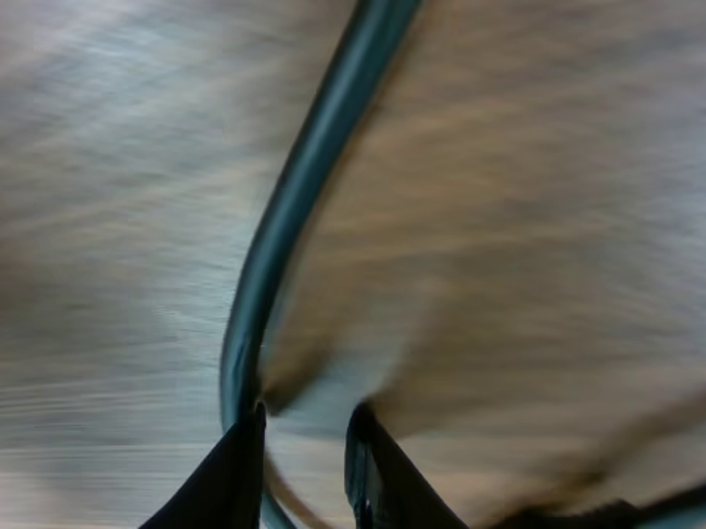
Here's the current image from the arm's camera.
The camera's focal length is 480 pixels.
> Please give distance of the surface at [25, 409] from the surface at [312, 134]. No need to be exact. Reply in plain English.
The distance separating the surface at [25, 409] and the surface at [312, 134] is roughly 11 cm.
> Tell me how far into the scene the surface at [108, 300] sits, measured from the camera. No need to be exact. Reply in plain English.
From the viewpoint of this photo, the surface at [108, 300] is 8 cm away.
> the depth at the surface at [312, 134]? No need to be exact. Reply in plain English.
From the lens, the surface at [312, 134] is about 6 cm away.
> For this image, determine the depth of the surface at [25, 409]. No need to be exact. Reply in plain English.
The surface at [25, 409] is at a depth of 11 cm.
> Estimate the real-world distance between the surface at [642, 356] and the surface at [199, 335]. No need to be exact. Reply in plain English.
The vector from the surface at [642, 356] to the surface at [199, 335] has a length of 7 cm.
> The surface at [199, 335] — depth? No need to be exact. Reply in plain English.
The distance between the lens and the surface at [199, 335] is 8 cm.
